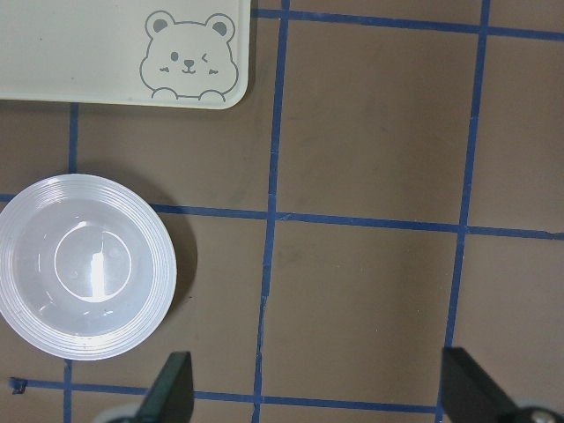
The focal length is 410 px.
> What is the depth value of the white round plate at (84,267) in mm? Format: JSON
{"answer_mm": 507}
